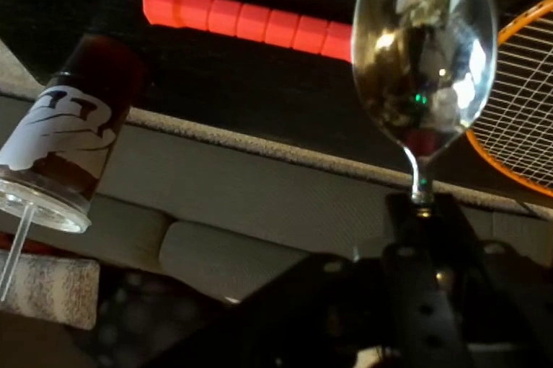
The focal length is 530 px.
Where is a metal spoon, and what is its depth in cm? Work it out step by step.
Location: (425, 58)
Endpoints: (351, 55), (494, 66)
Size in the image = √((494 - 351)² + (66 - 55)²) = 143 px
Actual size ≈ 4.4 cm
Depth = focal length · actual size / size in the image = 530 · 4.4 / 143 = 16.3 cm
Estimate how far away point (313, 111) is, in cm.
47.2
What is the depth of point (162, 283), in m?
1.496
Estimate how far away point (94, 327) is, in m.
1.499
